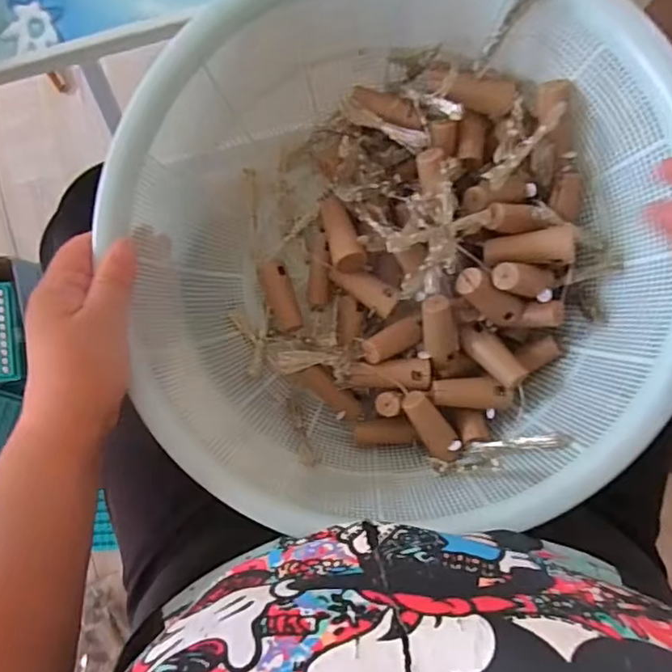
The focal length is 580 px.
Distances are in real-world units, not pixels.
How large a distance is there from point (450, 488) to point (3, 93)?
89.7cm

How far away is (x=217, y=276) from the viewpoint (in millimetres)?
425

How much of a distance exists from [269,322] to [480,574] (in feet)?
0.80

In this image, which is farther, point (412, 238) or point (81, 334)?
point (412, 238)

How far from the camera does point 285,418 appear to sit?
411 mm

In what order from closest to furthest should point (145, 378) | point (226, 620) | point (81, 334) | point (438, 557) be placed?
1. point (226, 620)
2. point (438, 557)
3. point (81, 334)
4. point (145, 378)

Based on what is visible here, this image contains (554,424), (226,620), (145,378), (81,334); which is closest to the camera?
(226,620)

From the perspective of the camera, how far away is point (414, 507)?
35.0cm

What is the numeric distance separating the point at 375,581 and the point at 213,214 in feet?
0.93

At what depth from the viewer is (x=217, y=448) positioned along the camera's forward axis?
1.143 feet

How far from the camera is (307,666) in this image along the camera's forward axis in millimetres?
188

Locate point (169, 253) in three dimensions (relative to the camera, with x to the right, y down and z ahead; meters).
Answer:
(-0.113, -0.054, 0.388)

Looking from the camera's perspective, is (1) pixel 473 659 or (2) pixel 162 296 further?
(2) pixel 162 296

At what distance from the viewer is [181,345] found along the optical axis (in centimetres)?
38.1

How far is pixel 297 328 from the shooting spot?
0.42m

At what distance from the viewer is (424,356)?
0.40 metres

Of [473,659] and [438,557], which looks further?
[438,557]

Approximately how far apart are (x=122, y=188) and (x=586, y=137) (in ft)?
0.92

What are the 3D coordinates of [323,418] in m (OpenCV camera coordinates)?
(-0.011, 0.062, 0.426)

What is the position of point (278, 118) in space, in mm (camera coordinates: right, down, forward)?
(-42, -150, 421)

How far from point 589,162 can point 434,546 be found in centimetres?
26.3

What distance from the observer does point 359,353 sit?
39.2cm

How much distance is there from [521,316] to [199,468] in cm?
22.2
